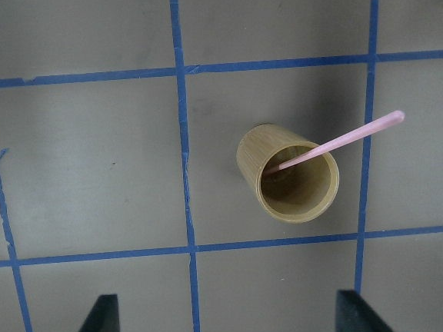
### how much to move the arm left or right and up or down so it lines up with the cylinder @ 289,179
In cm, please. Reply in plain English.
To aim the arm at the cylinder @ 289,179, jog it 10.2 centimetres to the right and 2.1 centimetres up.

### How much more forward travel do the fingers need to be level with the cylinder @ 289,179, in cm? Reply in plain English.
Looking down the gripper's axis, the fingertips are behind the cylinder @ 289,179 by 29.2 centimetres.

